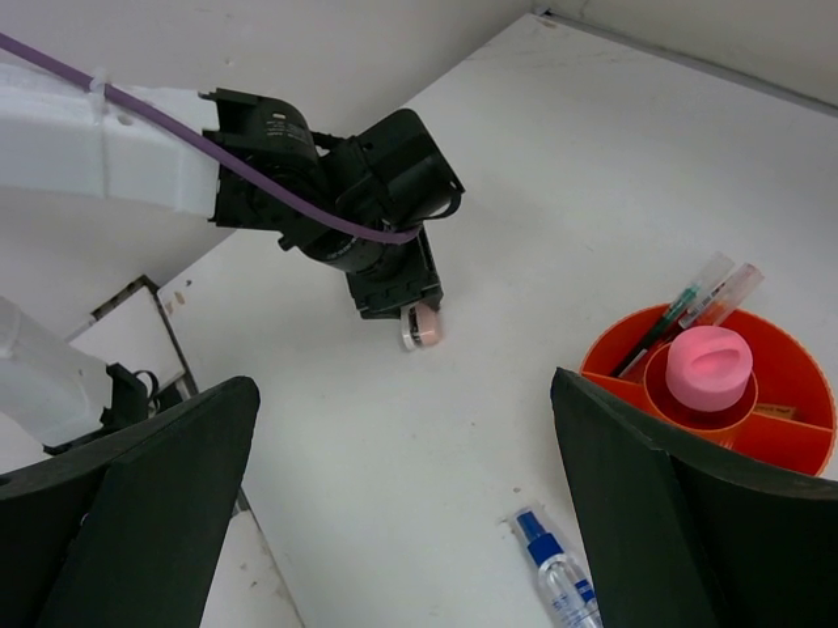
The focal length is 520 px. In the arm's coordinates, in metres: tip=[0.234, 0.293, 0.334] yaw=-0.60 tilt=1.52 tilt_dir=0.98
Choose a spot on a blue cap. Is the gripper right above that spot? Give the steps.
Blue cap: at (542, 546)
Where the gripper would land: (538, 571)
Error right in the image ≈ 0.007 m
Error up in the image ≈ 0.017 m
Image right, in the arm's axes = (cos(yaw), sin(yaw)) = (cos(-0.60), sin(-0.60)) = (0.825, -0.565)
Image up, in the arm's axes = (-sin(yaw), cos(yaw)) = (0.565, 0.825)
Move = error right * image right + error up * image up = 0.007 * (0.825, -0.565) + 0.017 * (0.565, 0.825) = (0.015, 0.010) m
New position = tip + move = (0.234, 0.293) + (0.015, 0.010) = (0.249, 0.303) m
Distance to move = sqrt(0.015^2 + 0.010^2) = 0.018 m
Lined up (within 0.02 m)? 0.018 < 0.02, so yes
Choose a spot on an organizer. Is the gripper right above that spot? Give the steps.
Organizer: at (787, 378)
Where the gripper would land: (538, 571)
Error right in the image ≈ 0.186 m
Error up in the image ≈ 0.095 m
Image right, in the arm's axes = (cos(yaw), sin(yaw)) = (cos(-0.60), sin(-0.60)) = (0.825, -0.565)
Image up, in the arm's axes = (-sin(yaw), cos(yaw)) = (0.565, 0.825)
Move = error right * image right + error up * image up = 0.186 * (0.825, -0.565) + 0.095 * (0.565, 0.825) = (0.207, -0.027) m
New position = tip + move = (0.234, 0.293) + (0.207, -0.027) = (0.441, 0.266) m
Distance to move = sqrt(0.207^2 + (-0.027)^2) = 0.209 m
Lined up (within 0.02 m)? 0.209 >= 0.02, so no
